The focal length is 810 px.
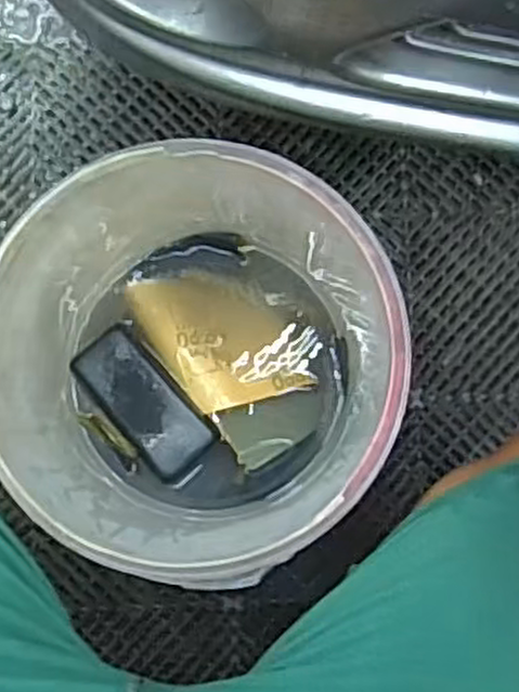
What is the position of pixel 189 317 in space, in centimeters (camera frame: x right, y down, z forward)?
(-6.7, -2.7, 78.2)

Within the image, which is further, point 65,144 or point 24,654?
point 65,144

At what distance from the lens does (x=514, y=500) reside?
1.771 ft

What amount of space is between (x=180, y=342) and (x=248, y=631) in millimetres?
312

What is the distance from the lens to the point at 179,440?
2.463 ft

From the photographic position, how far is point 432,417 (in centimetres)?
86.3

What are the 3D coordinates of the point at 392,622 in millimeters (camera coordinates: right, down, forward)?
(87, 180, 531)

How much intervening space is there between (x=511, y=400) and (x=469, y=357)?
2.49 inches

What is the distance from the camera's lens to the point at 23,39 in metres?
0.908

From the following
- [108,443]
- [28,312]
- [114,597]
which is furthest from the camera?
[114,597]

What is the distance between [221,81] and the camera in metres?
0.593

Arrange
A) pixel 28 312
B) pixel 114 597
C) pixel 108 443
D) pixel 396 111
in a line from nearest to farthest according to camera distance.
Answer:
pixel 396 111
pixel 28 312
pixel 108 443
pixel 114 597

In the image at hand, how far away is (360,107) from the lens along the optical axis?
578 mm

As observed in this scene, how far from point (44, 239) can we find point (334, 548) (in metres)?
0.448

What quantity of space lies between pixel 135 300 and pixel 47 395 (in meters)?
0.134

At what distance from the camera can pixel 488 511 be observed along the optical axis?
0.542 meters

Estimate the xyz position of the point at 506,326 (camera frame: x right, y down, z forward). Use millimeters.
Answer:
(268, -21, 872)

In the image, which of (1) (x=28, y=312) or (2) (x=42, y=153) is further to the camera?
(2) (x=42, y=153)

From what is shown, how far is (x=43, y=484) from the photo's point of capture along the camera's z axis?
0.577 metres

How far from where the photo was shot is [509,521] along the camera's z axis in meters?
0.535

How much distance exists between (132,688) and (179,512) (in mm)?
226

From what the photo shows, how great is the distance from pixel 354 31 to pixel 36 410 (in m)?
0.378

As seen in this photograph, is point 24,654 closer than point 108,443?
Yes
